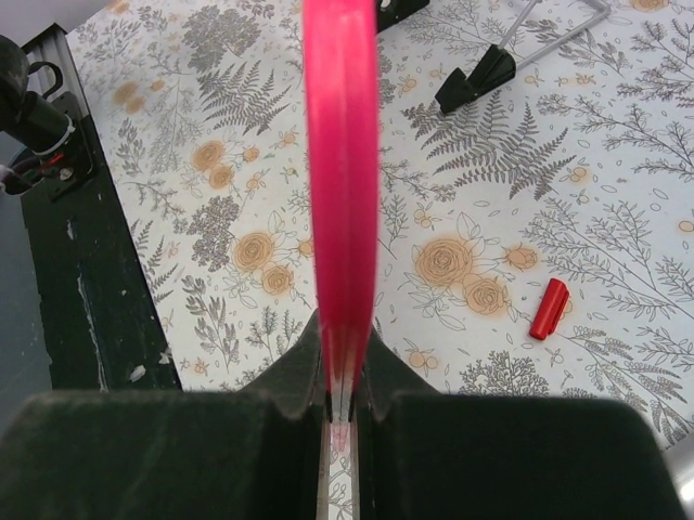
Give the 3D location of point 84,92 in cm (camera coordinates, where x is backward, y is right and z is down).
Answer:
(-60.7, -37.9, -24.9)

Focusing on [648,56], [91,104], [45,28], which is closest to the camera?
[648,56]

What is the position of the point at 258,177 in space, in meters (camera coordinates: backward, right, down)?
(-0.426, -0.089, -0.088)

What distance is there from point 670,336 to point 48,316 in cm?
54.3

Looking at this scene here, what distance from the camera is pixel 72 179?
518 millimetres

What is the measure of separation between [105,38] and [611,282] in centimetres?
75.9

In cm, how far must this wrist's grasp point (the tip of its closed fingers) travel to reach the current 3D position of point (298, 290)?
21.1

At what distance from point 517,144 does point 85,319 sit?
43.7cm

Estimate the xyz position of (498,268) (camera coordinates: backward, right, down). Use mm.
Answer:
(-311, 110, 2)

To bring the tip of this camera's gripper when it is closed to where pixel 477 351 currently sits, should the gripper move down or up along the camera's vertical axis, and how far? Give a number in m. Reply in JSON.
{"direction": "down", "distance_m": 0.040}

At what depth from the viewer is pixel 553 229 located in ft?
1.017

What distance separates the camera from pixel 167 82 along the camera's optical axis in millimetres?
547

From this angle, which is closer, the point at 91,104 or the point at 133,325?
the point at 133,325

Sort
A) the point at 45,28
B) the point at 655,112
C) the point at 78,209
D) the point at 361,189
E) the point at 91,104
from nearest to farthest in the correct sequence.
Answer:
the point at 361,189 → the point at 655,112 → the point at 78,209 → the point at 91,104 → the point at 45,28

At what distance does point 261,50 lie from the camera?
0.512 m

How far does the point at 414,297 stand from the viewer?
0.322 m

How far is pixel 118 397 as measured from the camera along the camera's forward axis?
35 mm

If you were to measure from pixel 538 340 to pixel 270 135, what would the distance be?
323mm

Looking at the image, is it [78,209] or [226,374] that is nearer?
[226,374]

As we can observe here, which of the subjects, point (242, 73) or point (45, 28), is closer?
point (242, 73)

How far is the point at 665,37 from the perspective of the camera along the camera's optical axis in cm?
34.7

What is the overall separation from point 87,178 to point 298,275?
336mm

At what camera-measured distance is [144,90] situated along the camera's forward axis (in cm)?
55.7

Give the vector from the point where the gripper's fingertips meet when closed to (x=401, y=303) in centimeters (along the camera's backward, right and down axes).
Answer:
(-17.4, 4.3, 1.0)

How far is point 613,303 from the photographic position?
277 millimetres

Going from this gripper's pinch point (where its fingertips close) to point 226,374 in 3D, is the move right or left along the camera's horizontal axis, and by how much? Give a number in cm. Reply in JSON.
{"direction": "left", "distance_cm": 9.7}

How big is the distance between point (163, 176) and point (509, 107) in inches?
14.31
